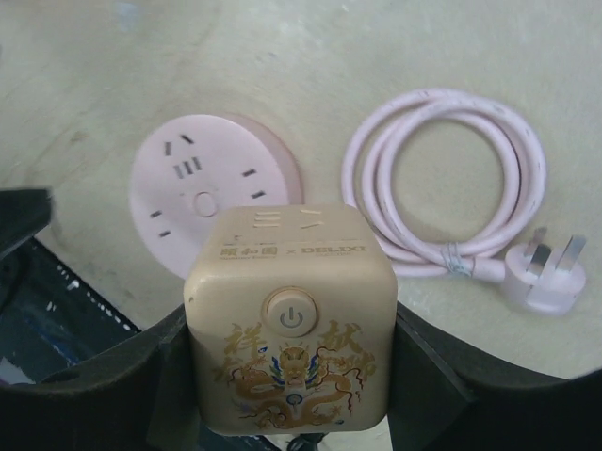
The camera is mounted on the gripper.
Compare the depth of the pink plug at <545, 275> and the round pink socket disc at <208, 192>. Which is farther? Tell me briefly.
The round pink socket disc is more distant.
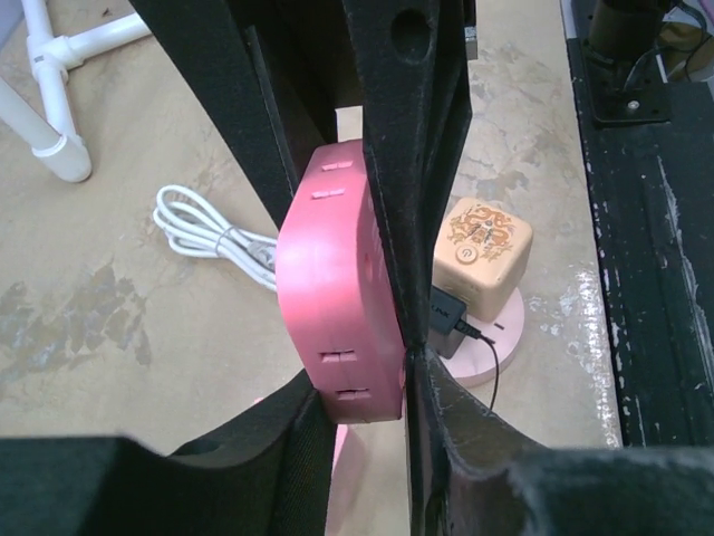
Compare the depth of the wooden cube charger at <483, 249> and the pink adapter at <331, 262>. Which is farther? Tell me briefly.
The wooden cube charger is more distant.
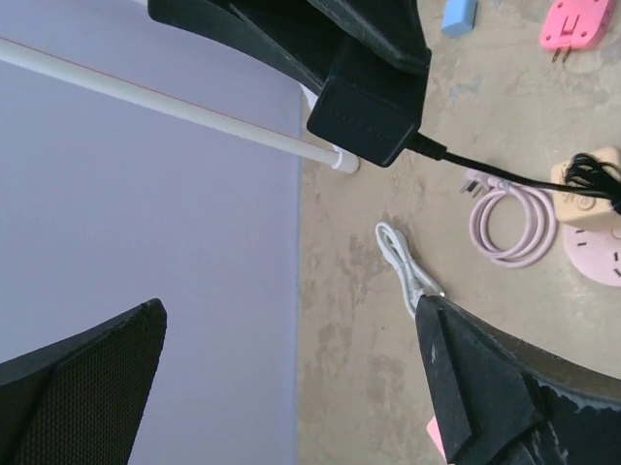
Compare the depth of the surface at <361, 83> and the surface at <585, 39>. Which is farther? Tell me briefly.
The surface at <585, 39> is more distant.
